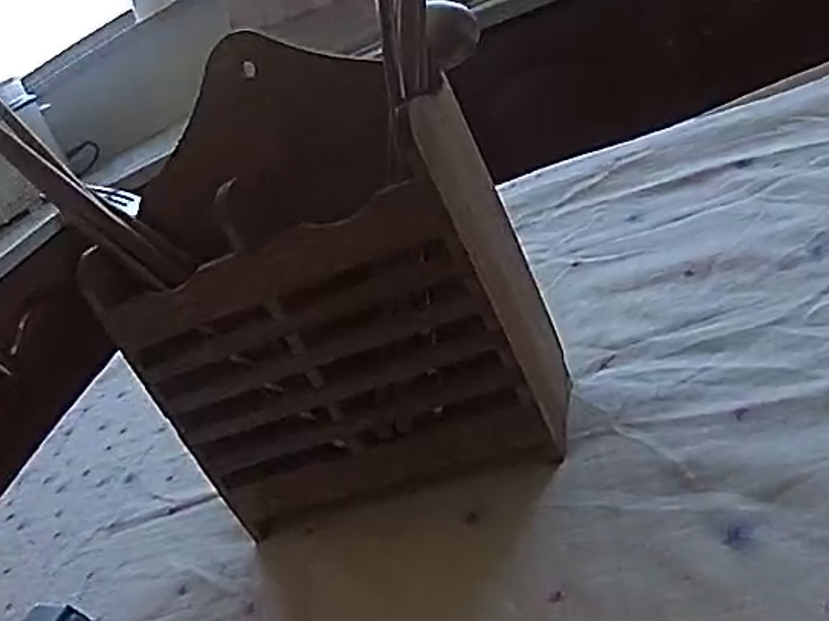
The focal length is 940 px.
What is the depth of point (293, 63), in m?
0.355
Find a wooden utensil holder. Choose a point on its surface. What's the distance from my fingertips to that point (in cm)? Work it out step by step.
Where the fingertips would meet: at (464, 608), depth: about 12.9 cm
Wooden utensil holder: at (373, 353), depth: about 33.8 cm
Ahead = object depth - fingertip depth = 33.8 - 12.9 = 20.9 cm
Right of the fingertips: about -3.1 cm
Down from the fingertips: about -3.5 cm
Total distance = sqrt(ahead^2 + right^2 + down^2) = sqrt(20.9^2 + (-3.1)^2 + (-3.5)^2) = 21.4 cm
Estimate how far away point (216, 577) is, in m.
0.372
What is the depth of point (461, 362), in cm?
33.7
